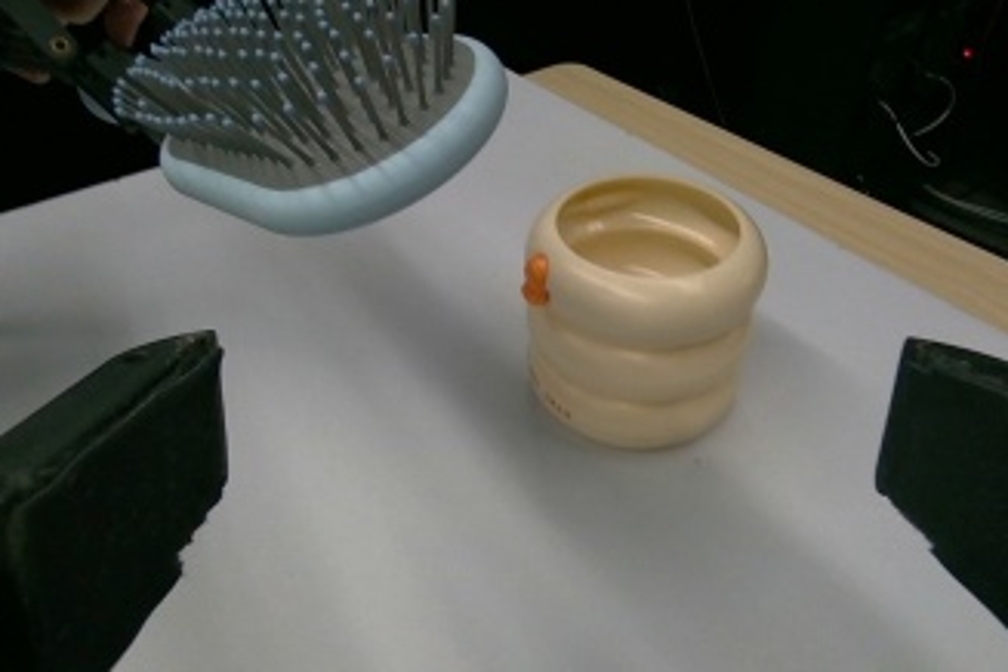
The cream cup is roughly 3.8 inches across.
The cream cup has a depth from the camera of 10.1 inches.
